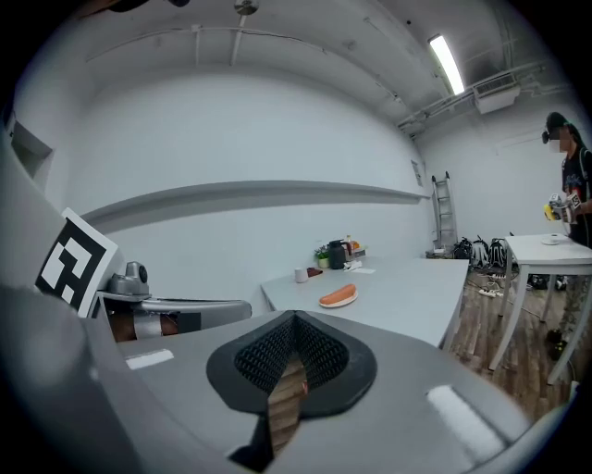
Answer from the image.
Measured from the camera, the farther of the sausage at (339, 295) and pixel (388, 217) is pixel (388, 217).
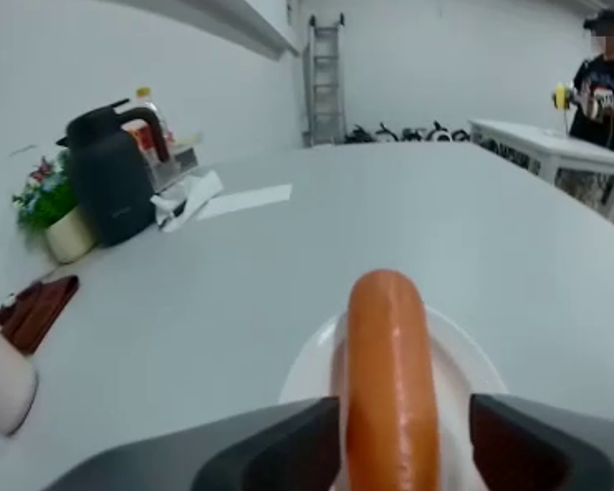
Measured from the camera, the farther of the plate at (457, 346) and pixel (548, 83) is pixel (548, 83).
